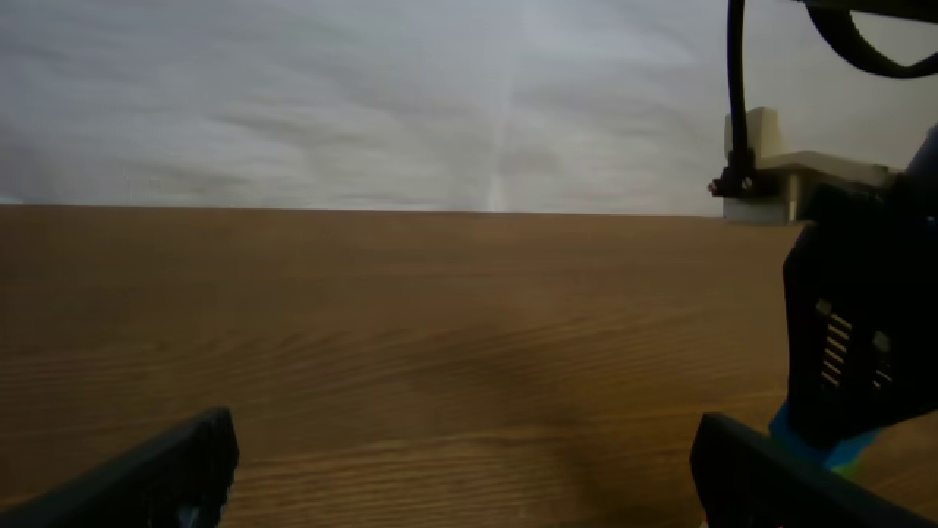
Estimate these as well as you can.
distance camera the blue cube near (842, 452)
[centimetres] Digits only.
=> 20.8
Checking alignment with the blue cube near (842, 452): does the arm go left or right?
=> right
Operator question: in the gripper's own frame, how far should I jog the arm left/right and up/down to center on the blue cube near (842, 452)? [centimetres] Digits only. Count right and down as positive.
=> 16.4, 9.2
